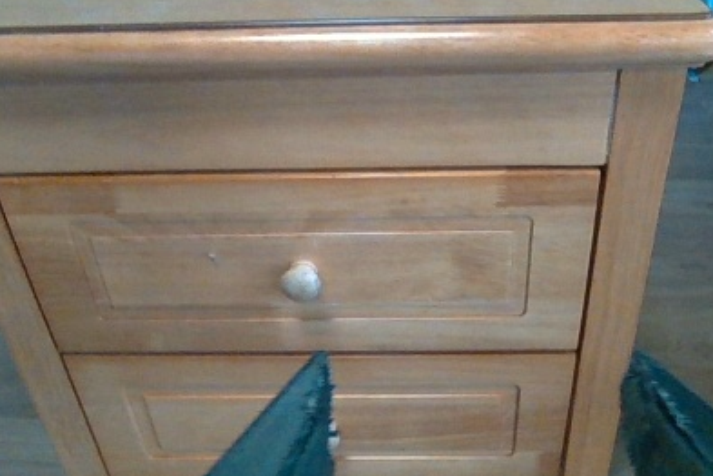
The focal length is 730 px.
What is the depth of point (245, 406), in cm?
54.3
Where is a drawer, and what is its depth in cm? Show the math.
Pixel: (467, 260)
Opposite edges: (27, 266), (587, 260)
Apparent size = sqrt((587 - 27)**2 + (266 - 260)**2) = 560 px
Actual size ~ 36.5 cm
Distance = focal length * actual size / apparent size = 730 * 36.5 / 560 = 47.6 cm
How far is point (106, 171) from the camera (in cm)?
43.7
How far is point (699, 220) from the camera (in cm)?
110.7
